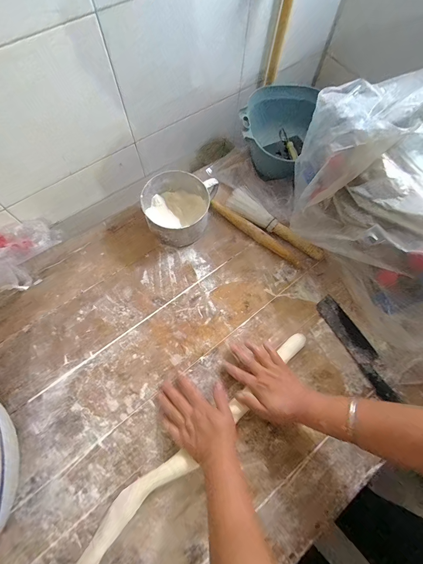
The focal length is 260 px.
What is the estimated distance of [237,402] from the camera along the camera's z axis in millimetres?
474

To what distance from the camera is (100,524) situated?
41.3 centimetres

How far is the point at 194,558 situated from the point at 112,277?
517 mm

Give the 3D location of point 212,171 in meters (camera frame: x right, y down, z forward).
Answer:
(0.003, -0.286, 0.681)

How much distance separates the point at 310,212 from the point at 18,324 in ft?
2.07

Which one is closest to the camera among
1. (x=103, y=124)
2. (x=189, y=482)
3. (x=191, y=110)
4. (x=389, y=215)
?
(x=389, y=215)

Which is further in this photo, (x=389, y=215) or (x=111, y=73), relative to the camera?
(x=111, y=73)

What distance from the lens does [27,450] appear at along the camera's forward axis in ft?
1.51

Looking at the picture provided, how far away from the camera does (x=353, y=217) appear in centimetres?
46.2

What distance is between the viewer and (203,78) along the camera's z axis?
0.64 m

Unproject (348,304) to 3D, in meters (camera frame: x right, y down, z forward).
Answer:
(0.298, 0.050, 0.575)

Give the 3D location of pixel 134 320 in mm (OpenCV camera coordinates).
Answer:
(-161, 80, 555)

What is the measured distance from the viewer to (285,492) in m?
0.45

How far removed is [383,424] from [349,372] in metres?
0.18

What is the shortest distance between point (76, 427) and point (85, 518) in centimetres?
13.8

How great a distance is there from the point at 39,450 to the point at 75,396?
0.321 feet

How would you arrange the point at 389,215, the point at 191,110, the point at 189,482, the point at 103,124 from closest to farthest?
the point at 389,215, the point at 189,482, the point at 103,124, the point at 191,110

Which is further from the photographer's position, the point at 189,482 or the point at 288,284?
the point at 288,284

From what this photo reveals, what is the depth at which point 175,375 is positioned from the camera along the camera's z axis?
509 millimetres

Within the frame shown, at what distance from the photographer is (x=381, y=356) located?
546mm

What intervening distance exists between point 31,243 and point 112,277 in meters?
0.23

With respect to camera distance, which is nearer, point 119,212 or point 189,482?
point 189,482

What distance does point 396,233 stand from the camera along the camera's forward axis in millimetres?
424
